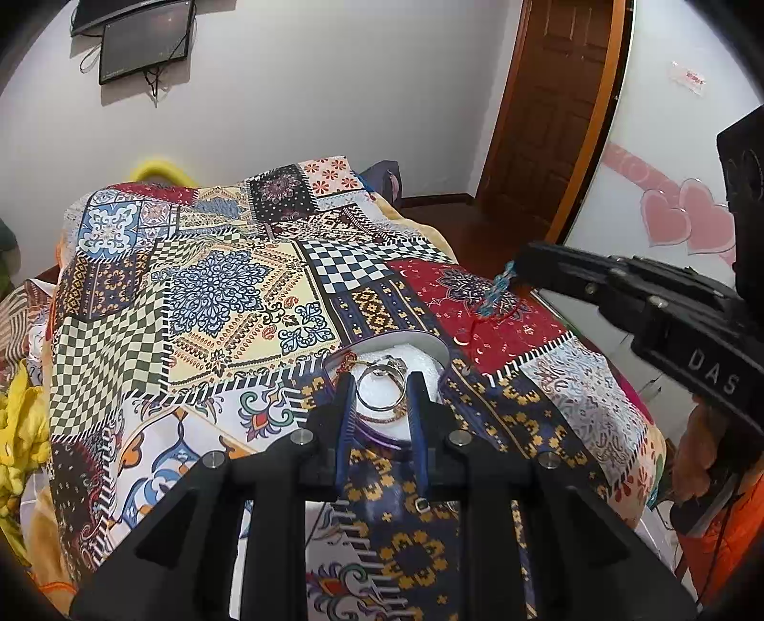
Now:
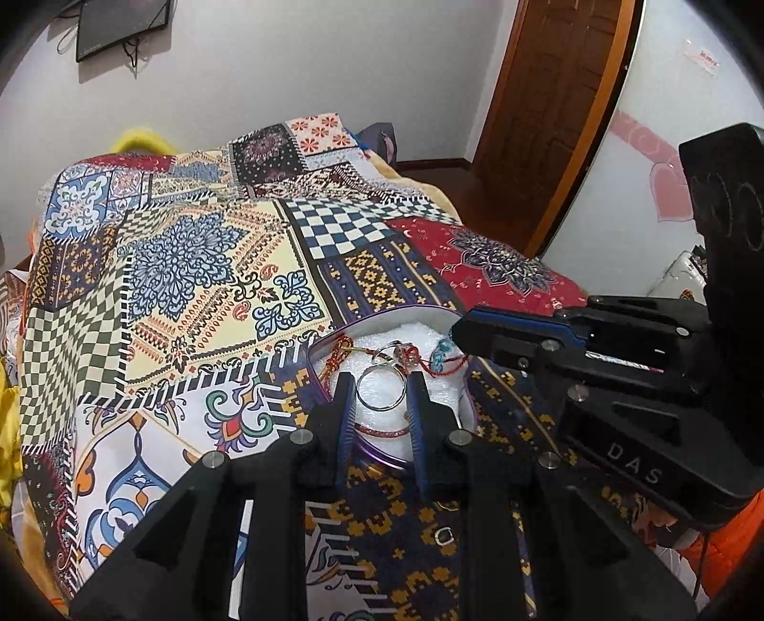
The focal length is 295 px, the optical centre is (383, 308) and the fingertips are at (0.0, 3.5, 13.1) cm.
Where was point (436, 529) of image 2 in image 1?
[416, 498]
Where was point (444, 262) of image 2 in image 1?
[432, 297]
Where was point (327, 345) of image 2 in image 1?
[336, 358]
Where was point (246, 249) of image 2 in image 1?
[272, 283]
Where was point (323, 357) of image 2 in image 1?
[333, 367]
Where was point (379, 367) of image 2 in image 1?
[376, 375]
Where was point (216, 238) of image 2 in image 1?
[245, 273]
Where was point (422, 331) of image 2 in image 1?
[410, 350]
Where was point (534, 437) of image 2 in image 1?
[498, 433]
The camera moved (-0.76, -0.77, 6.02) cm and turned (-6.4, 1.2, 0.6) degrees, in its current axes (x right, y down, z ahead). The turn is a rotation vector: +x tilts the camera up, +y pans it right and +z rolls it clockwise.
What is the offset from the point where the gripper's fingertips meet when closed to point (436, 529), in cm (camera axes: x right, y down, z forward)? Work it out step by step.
Match in image 1: (416, 498)
Lens distortion: too large to triangulate
Depth by eye ≈ 12.1 cm
Right of the camera ≈ 2.8 cm
Down from the camera ≈ 11.6 cm
From the fingertips = (right, down, depth) − fingertips = (2.8, 11.6, 12.1) − (0.0, 3.5, 13.1) = (2.8, 8.1, -1.0) cm
Would closing now pinch that exact spot? no
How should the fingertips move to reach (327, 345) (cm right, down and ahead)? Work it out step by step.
Match in image 1: (336, 358)
Lens distortion: small
Without the rotation = (336, 358) rotated by (6.4, -1.2, -0.6) degrees = (331, 325)
Parallax in y = 325 − 345 = -20 px
Pixels from centre = 325 − 308 = 17 px
Depth = (focal length × move down − pixels from centre × move ahead) ÷ parallax = (295 × (-0.77) − 17 × 6.02) ÷ (-20) = (-227.15 − 102.34) ÷ (-20) = -329.49 ÷ (-20) = 16.5 cm
Right of the camera = (x − centre x) × depth ÷ focal length = (327 − 383) × 16.5 ÷ 295 = -3.1 cm
Down from the camera = (y − centre y) × depth ÷ focal length = (345 − 308) × 16.5 ÷ 295 = 2.1 cm
From the fingertips = (right, down, depth) − fingertips = (-3.1, 2.1, 16.5) − (0.0, 3.5, 13.1) = (-3.1, -1.4, 3.4) cm
Would closing now pinch that exact spot? no
